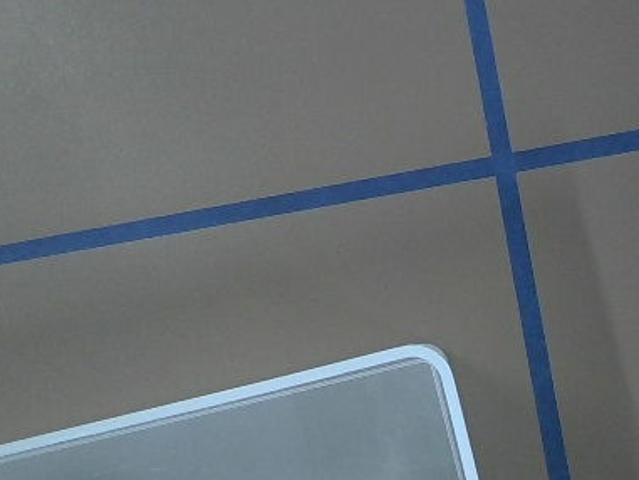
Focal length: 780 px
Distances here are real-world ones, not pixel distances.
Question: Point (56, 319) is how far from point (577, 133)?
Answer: about 28.3 centimetres

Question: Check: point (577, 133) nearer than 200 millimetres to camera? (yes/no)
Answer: no

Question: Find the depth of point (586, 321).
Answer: about 36.4 centimetres

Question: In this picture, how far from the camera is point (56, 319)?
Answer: about 42.3 centimetres

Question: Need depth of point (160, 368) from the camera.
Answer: about 41.0 centimetres

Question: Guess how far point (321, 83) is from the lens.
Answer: about 39.5 centimetres

